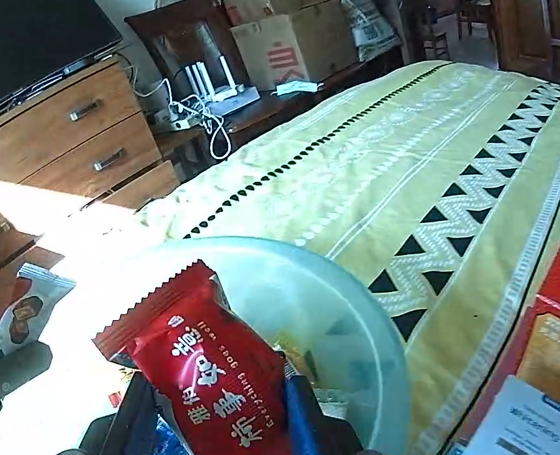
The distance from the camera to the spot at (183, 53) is 156.4 centimetres.
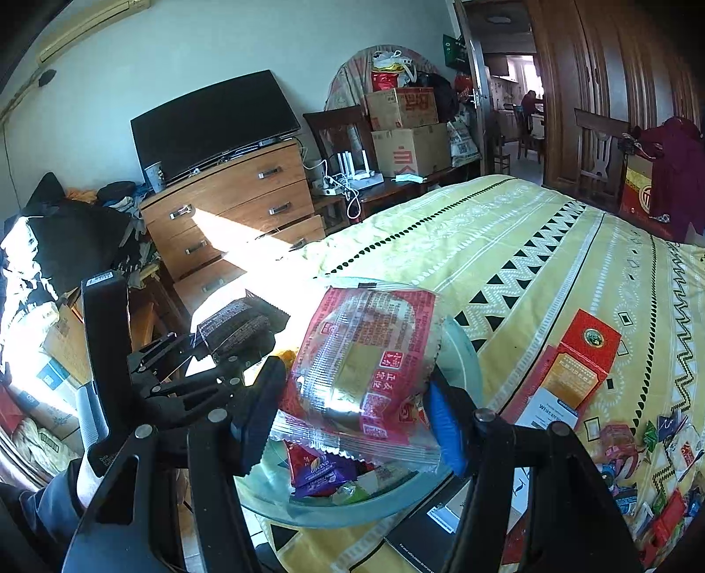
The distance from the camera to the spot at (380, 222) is 79.3 centimetres.
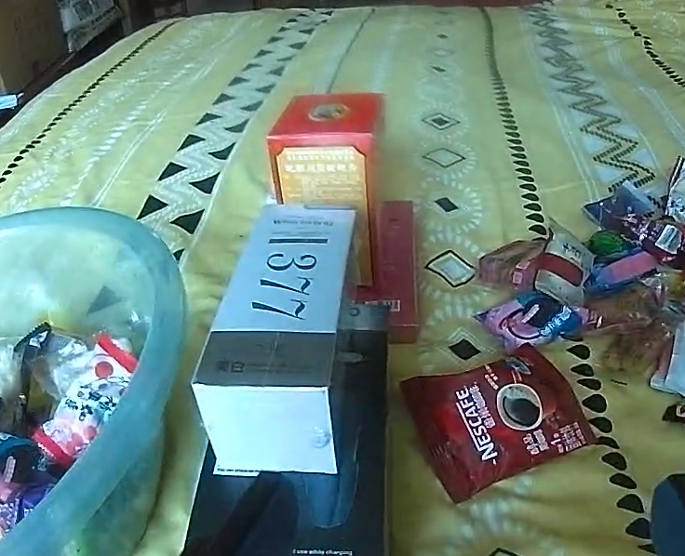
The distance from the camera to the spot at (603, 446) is 33.7 centimetres.
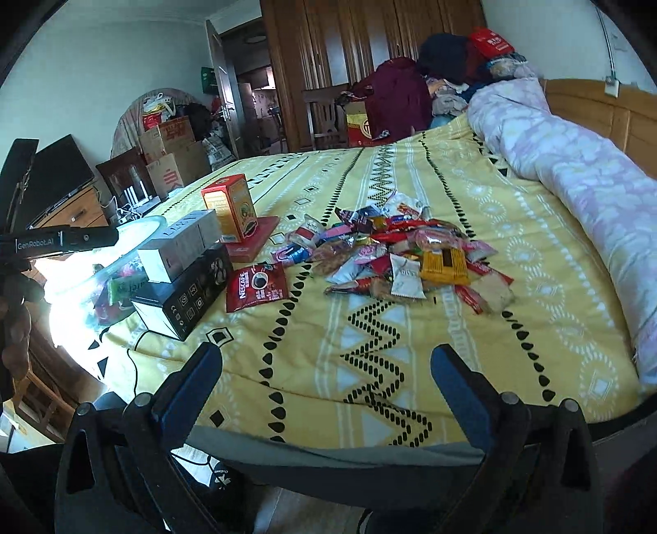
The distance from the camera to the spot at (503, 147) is 62.9 centimetres.
